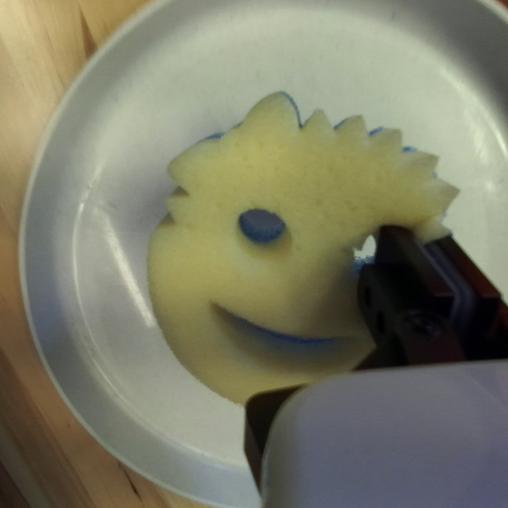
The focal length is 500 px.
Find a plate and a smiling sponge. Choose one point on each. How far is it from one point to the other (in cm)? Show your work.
Plate: at (434, 66), depth: about 21.0 cm
Smiling sponge: at (293, 187), depth: about 14.4 cm
Gap in the image plane: about 9.4 cm
Depth gap = 21.0 - 14.4 = 6.6 cm
Total distance = sqrt(gap in the image plane^2 + depth gap^2) = sqrt(9.4^2 + 6.6^2) = 11.5 cm
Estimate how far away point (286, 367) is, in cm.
16.8
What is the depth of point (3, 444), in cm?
27.4
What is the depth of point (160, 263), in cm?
15.8
